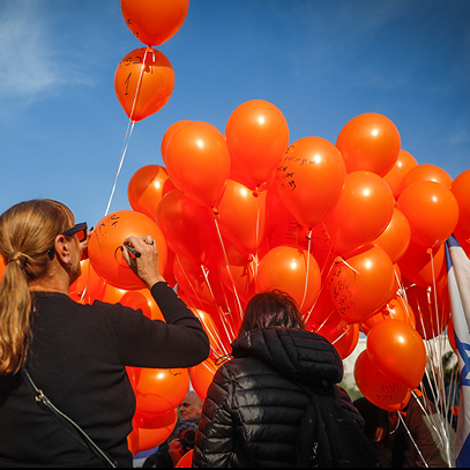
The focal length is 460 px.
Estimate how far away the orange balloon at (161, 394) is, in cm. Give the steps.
Opposite edges: (134, 387), (189, 387)
Actual span ≈ 34.3 cm
Span in pixels = 189 - 134 = 55 px
Depth = focal length × actual span / span in pixels = 460 × 34.3 / 55 = 286.9 cm
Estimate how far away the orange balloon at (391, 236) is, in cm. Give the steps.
Opposite edges: (396, 208), (393, 263)
Actual span ≈ 40.5 cm
Span in pixels = √((396 - 393)² + (263 - 208)²) = 55 px
Depth = focal length × actual span / span in pixels = 460 × 40.5 / 55 = 338.7 cm
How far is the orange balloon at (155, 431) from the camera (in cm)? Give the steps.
Opposite edges: (132, 421), (176, 421)
Actual span ≈ 28.6 cm
Span in pixels = 176 - 132 = 44 px
Depth = focal length × actual span / span in pixels = 460 × 28.6 / 44 = 299.0 cm
